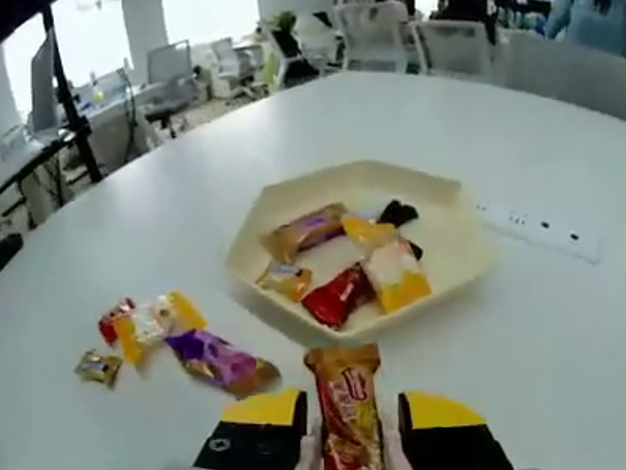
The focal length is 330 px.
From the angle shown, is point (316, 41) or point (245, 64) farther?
point (245, 64)

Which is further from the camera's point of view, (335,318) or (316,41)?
(316,41)

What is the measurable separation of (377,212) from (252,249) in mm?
122

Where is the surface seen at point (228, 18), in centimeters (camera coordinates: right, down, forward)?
(-145.1, -340.8, 440.0)

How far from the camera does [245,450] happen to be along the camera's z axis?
0.068 meters

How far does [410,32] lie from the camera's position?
1742 mm

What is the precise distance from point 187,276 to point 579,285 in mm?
343

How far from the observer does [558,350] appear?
0.170 meters

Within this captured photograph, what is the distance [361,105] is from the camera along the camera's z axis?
63.7 cm

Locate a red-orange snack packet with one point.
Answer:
(350, 424)

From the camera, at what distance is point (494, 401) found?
159 millimetres

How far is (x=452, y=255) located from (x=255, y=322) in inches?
6.33

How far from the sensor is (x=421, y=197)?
0.311 m

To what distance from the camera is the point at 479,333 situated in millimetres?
199

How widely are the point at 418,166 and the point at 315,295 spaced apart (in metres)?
0.241

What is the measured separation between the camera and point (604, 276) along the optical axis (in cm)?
20.5

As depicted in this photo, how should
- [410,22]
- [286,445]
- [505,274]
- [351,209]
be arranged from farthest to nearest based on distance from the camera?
[410,22], [351,209], [505,274], [286,445]

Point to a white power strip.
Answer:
(539,228)

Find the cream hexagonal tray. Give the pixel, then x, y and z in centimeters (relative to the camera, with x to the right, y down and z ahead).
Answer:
(476, 261), at (11.3, 1.9, 21.1)

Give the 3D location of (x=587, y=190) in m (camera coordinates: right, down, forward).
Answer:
(0.330, -0.056, 0.304)
